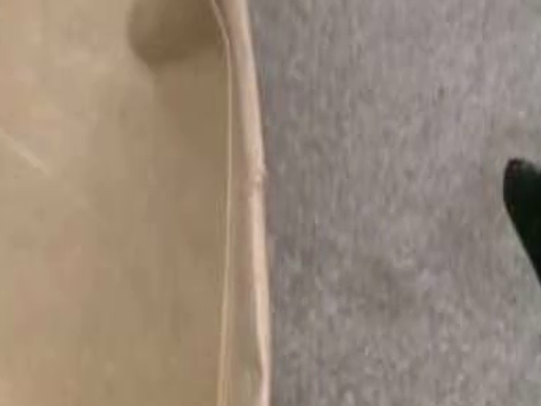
Which one's nearer, the point at 469,177 or the point at 29,290? The point at 29,290
Is it more than 56cm from the camera to the point at 453,209? No
Estimate depth: the point at 352,112. Answer in centimetres. Round it. 25cm
What's the length of the vector from the point at 29,290 to the point at 453,209? Answer in centimetres. Round it. 15cm
